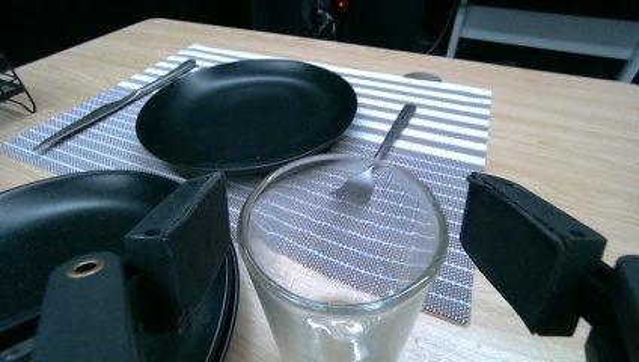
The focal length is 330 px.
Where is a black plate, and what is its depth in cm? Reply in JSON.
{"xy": [249, 115], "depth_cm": 34.0}
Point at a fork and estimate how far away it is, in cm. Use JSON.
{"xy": [356, 190], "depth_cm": 13.7}
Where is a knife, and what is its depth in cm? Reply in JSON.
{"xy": [112, 107], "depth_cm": 37.0}
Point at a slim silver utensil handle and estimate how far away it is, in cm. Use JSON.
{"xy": [409, 109], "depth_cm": 35.0}
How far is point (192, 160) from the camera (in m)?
0.28
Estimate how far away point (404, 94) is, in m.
0.38
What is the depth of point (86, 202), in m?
0.23
